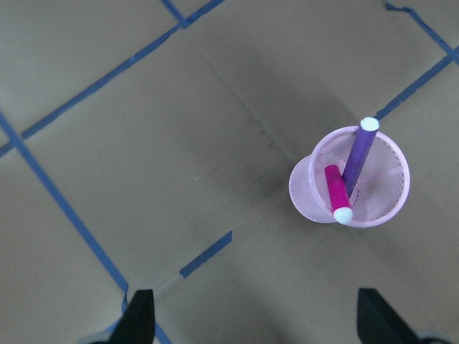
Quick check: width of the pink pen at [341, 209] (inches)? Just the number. 0.6
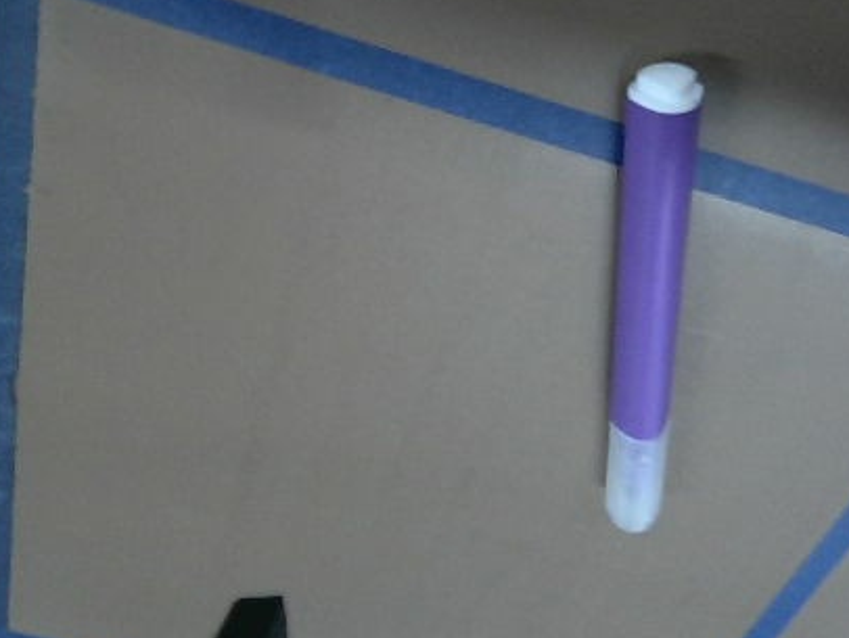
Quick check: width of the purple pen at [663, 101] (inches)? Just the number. 0.6
